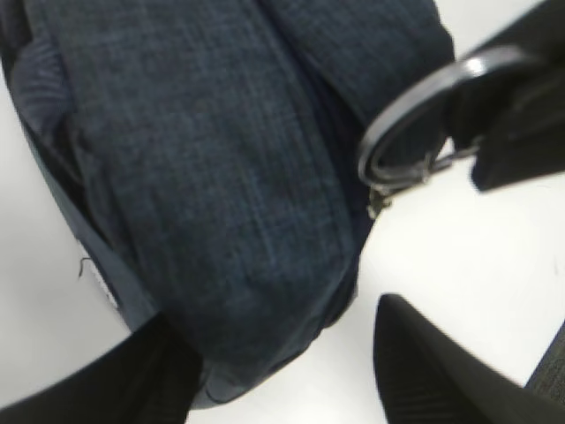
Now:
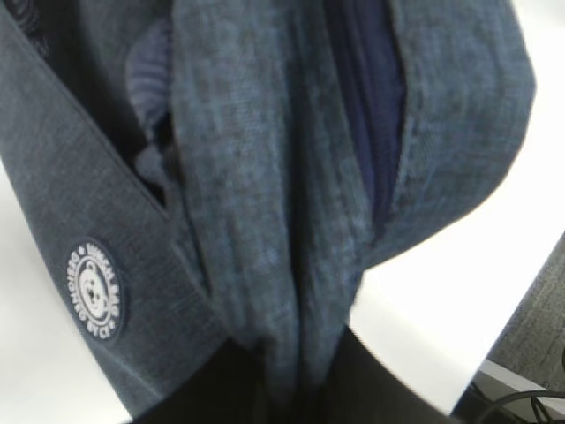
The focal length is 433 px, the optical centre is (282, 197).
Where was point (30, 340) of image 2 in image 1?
[67, 366]
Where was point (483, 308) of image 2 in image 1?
[494, 350]
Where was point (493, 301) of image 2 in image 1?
[504, 344]
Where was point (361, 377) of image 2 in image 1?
on the gripper
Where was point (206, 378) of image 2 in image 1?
on the gripper
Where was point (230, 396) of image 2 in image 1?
on the gripper
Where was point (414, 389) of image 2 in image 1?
on the gripper
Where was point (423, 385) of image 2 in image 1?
on the gripper
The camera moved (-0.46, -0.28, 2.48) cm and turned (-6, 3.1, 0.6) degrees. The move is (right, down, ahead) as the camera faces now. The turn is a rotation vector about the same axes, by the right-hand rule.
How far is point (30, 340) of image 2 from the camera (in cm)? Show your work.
In image 1: (67, 366)
Lens distortion: small
With the camera's turn undone = (67, 366) rotated by (6, -3.1, -0.6) degrees = (47, 322)
Shift in y = 322 − 340 = -18 px
Pixels from centre = 322 − 197 = 125 px
Depth = (focal length × move down − pixels from centre × move ahead) ÷ shift = (433 × (-0.28) − 125 × 2.48) ÷ (-18) = (-121.24 − 310) ÷ (-18) = -431.24 ÷ (-18) = 24.0 cm
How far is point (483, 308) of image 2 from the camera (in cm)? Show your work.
In image 1: (494, 350)
Lens distortion: small
With the camera's turn undone = (494, 350) rotated by (6, -3.1, -0.6) degrees = (461, 296)
Shift in x = 461 − 483 = -22 px
Pixels from centre = 461 − 282 = 179 px
Depth = (focal length × move right − pixels from centre × move ahead) ÷ shift = (433 × (-0.46) − 179 × 2.48) ÷ (-22) = (-199.18 − 443.92) ÷ (-22) = -643.1 ÷ (-22) = 29.2 cm
